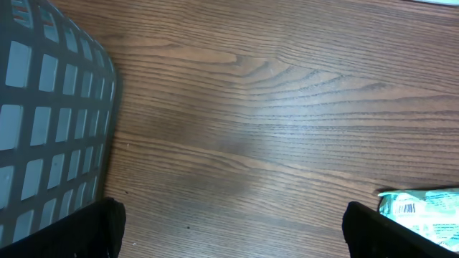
What is the distance that the fingertips are from the grey slatted basket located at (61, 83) (inches)? Answer in a sentence.
The gap is 6.1 inches.

